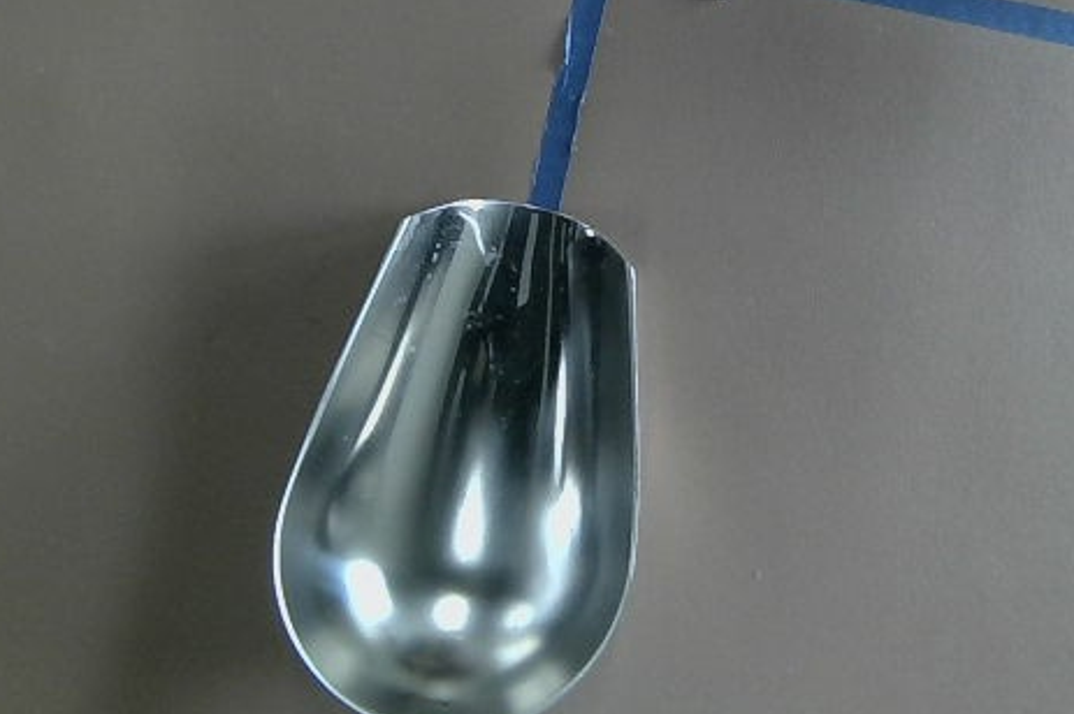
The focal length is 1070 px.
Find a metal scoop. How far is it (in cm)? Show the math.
Location: (458, 518)
Edge pixels: (301, 453), (631, 563)
Apparent size = sqrt((631 - 301)**2 + (563 - 453)**2) = 348 px
Physical size ~ 9.8 cm
Depth = focal length * physical size / apparent size = 1070 * 9.8 / 348 = 30.1 cm
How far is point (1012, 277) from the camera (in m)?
0.336
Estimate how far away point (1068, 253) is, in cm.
33.6
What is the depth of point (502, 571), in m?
0.307
